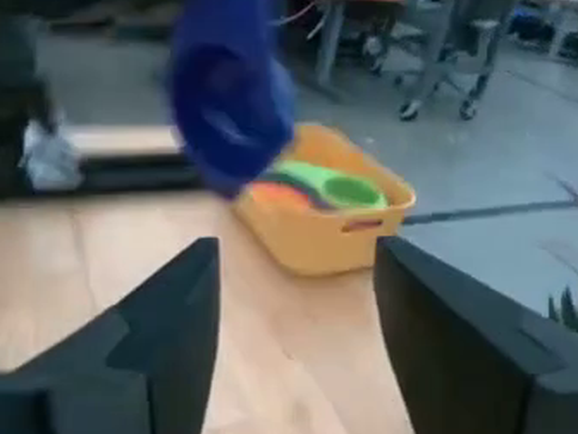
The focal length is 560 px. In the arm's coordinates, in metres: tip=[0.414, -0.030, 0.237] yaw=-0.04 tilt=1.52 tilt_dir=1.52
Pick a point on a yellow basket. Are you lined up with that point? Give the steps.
Yellow basket: at (320, 243)
Where the gripper would land if it went straight down: below the picture
Error right in the picture ≈ 0.091 m
Error up in the picture ≈ 0.341 m
Picture right, in the arm's axes = (cos(yaw), sin(yaw)) = (cos(-0.04), sin(-0.04)) = (0.999, -0.040)
Picture up, in the arm's axes = (-sin(yaw), cos(yaw)) = (0.040, 0.999)
Move = error right × picture right + error up × picture up = 0.091 × (0.999, -0.040) + 0.341 × (0.040, 0.999) = (0.105, 0.337) m
New position = tip + move = (0.414, -0.030) + (0.105, 0.337) = (0.519, 0.307) m
Length of the move = √(0.105² + 0.337²) = 0.353 m
Lined up (within 0.02 m)? 0.353 ≥ 0.02, so no
